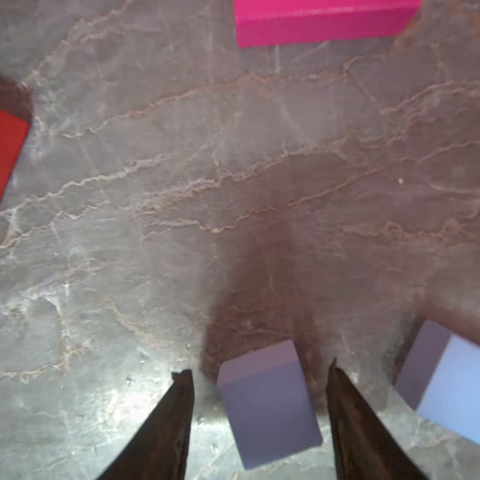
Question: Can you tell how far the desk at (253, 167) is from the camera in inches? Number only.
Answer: 4.0

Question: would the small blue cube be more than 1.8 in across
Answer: no

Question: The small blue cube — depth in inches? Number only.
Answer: 3.6

